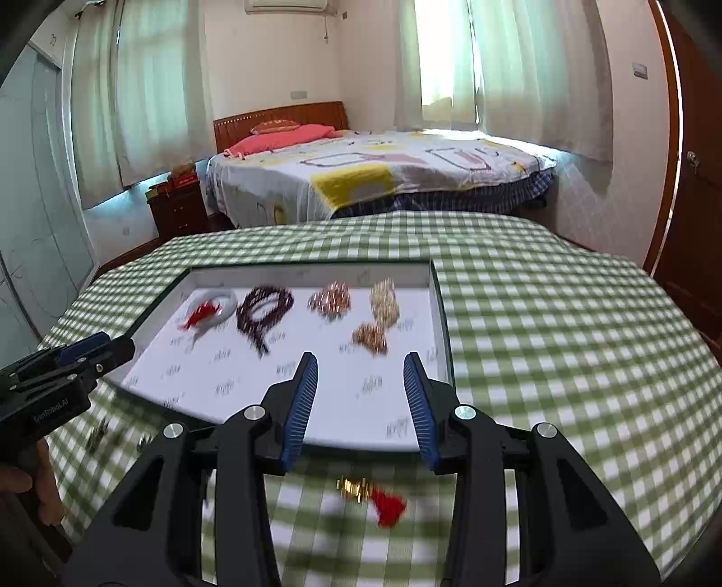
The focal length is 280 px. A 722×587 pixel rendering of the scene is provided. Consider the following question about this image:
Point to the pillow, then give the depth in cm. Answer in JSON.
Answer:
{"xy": [279, 138], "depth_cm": 188.5}

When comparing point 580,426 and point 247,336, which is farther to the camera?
point 247,336

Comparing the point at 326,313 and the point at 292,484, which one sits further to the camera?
the point at 326,313

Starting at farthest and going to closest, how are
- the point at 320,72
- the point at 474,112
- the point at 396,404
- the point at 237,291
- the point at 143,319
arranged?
the point at 320,72
the point at 474,112
the point at 237,291
the point at 143,319
the point at 396,404

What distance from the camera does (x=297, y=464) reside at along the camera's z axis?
159 millimetres

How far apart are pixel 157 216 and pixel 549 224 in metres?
2.76

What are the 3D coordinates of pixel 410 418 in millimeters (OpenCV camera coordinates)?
(36, 91, 183)

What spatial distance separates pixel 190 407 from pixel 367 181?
60.2cm

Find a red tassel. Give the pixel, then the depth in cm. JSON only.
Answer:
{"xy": [374, 496], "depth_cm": 13.4}

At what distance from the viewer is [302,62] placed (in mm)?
2075

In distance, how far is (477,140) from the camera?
1.36 m

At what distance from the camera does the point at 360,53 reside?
76.92 inches

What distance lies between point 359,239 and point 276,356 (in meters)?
0.23

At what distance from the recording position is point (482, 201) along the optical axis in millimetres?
926

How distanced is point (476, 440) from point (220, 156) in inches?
97.80

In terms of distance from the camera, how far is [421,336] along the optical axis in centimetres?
25.1

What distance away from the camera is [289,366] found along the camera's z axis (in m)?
0.23

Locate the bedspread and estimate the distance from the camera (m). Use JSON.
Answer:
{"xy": [384, 172], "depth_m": 0.658}

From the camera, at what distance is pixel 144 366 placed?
0.23m

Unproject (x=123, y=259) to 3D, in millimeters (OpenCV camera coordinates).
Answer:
(-2154, -290, 1825)
